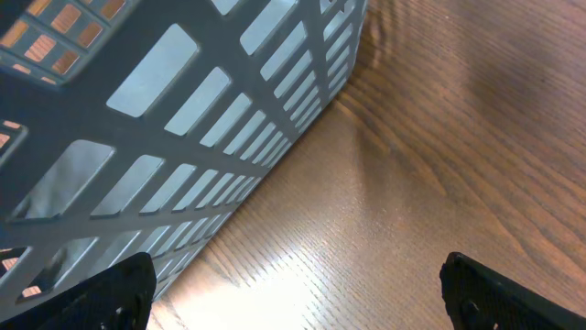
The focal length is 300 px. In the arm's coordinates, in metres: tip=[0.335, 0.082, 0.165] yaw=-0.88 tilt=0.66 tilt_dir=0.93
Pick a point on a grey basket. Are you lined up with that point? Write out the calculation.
Grey basket: pixel (169, 91)
Where the gripper would land if lowered vertically: (328, 239)
Offset right in the image ≈ -0.029 m
Offset up in the image ≈ 0.050 m
Image right, in the arm's axes = (cos(yaw), sin(yaw)) = (cos(-0.88), sin(-0.88)) = (0.637, -0.771)
Image up, in the arm's axes = (-sin(yaw), cos(yaw)) = (0.771, 0.637)
Move = offset right × image right + offset up × image up = -0.029 × (0.637, -0.771) + 0.050 × (0.771, 0.637) = (0.020, 0.054) m
New position = tip + move = (0.335, 0.082) + (0.020, 0.054) = (0.355, 0.136) m
Distance to move = √(0.020² + 0.054²) = 0.058 m
Lined up (within 0.02 m)? 0.058 ≥ 0.02, so no
